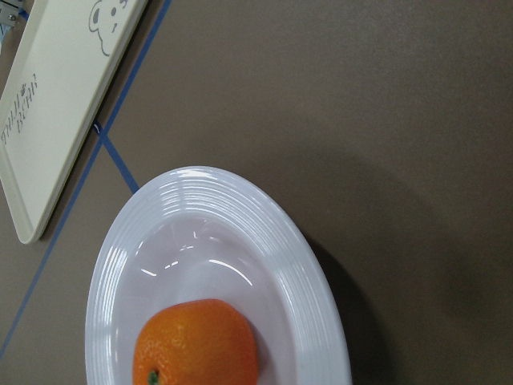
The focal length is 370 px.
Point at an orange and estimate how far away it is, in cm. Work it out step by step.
Pixel: (196, 342)
Endpoints: (136, 342), (254, 342)
Apparent size = 254 - 136 = 118 px
True size: about 6.6 cm
Distance = focal length * true size / apparent size = 370 * 6.6 / 118 = 20.7 cm
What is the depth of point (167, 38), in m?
0.32
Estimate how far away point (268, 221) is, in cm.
18.8
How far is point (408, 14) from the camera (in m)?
0.19
